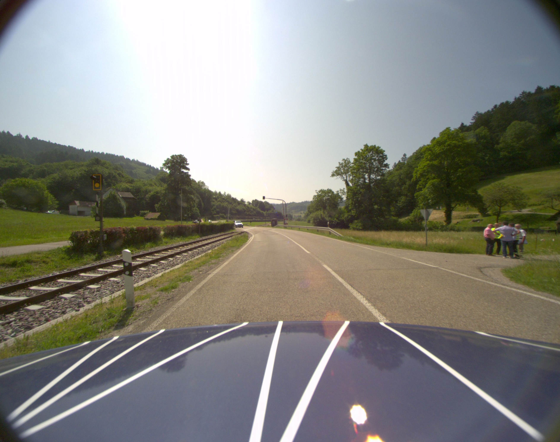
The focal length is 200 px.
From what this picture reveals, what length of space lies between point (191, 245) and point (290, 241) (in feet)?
25.1

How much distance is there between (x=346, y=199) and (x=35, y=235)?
168ft

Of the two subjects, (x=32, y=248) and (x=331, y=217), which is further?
(x=331, y=217)

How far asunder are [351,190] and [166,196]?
71.4m

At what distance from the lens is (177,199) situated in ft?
241

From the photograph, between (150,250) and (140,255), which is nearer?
(140,255)

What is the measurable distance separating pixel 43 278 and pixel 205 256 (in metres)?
5.53

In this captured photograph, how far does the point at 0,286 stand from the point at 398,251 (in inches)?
587

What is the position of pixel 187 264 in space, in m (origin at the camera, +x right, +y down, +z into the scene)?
(-4.04, 1.79, 8.46)

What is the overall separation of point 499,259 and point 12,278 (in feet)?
64.5

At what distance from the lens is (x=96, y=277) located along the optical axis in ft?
23.0

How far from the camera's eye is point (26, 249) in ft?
33.1

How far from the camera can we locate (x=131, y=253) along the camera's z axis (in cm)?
1211

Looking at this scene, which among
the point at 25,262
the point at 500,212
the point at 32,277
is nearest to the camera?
the point at 32,277

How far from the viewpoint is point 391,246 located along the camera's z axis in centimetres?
1177

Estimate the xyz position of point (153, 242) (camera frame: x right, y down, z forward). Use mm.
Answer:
(-9719, 1504, 14965)

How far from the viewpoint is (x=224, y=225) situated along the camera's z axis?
3216 centimetres

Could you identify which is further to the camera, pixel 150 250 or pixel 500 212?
pixel 500 212

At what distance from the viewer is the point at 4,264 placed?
7307 millimetres

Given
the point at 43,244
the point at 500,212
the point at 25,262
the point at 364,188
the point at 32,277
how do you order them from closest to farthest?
the point at 32,277 → the point at 25,262 → the point at 43,244 → the point at 364,188 → the point at 500,212

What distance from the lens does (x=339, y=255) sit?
8.53 metres

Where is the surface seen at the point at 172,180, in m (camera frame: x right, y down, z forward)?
(-43.10, -16.70, 77.91)

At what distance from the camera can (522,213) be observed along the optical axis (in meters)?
43.7
